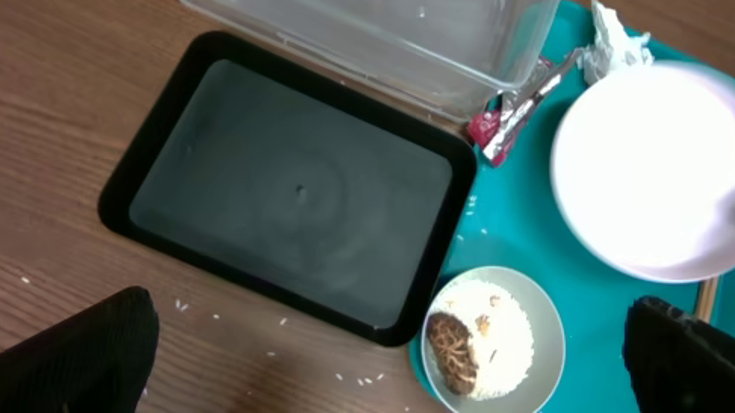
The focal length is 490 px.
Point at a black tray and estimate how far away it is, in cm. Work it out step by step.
Location: (286, 183)
Edge pixels: (145, 121), (446, 252)
Apparent size = sqrt((446 - 145)^2 + (252 - 121)^2) = 328 px
Actual size ≈ 28.5 cm
Distance = focal length * actual size / apparent size = 490 * 28.5 / 328 = 42.6 cm
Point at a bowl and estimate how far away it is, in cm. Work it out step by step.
Location: (669, 161)
Edge pixels: (649, 66), (690, 281)
Apparent size = sqrt((690 - 649)^2 + (281 - 66)^2) = 219 px
Actual size ≈ 20.3 cm
Distance = focal length * actual size / apparent size = 490 * 20.3 / 219 = 45.4 cm
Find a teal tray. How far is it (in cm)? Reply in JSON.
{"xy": [514, 232], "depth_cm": 46.1}
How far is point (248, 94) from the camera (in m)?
0.444
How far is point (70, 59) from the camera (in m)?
0.423
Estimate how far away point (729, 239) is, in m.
0.461
